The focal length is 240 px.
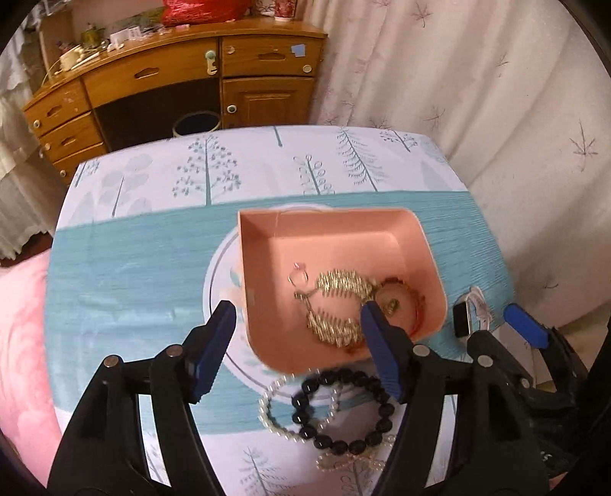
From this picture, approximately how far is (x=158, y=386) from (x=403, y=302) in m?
0.23

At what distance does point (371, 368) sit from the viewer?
0.19 metres

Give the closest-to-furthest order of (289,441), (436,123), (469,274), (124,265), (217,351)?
(217,351) → (289,441) → (124,265) → (469,274) → (436,123)

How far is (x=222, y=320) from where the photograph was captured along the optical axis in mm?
93

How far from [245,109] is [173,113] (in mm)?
331

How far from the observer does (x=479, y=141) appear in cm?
32.6

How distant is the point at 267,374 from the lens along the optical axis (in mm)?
178

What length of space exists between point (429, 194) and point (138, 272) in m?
0.40

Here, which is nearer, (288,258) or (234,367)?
(234,367)

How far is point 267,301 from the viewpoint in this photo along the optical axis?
208mm

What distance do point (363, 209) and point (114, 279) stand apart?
26.9cm

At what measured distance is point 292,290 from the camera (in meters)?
0.22

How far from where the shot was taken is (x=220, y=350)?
0.283 feet

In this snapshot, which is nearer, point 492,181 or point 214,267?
point 214,267

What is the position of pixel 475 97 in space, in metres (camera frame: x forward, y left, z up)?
(0.293, -0.342, 0.282)

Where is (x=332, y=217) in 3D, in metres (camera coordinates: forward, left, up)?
(0.223, -0.032, 0.024)

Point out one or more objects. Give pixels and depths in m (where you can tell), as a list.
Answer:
- black bead bracelet (343, 412)
- pink tray (415, 244): 0.228 m
- gold necklace (339, 302)
- bench (153, 268): 0.203 m

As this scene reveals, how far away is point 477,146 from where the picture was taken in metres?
0.33
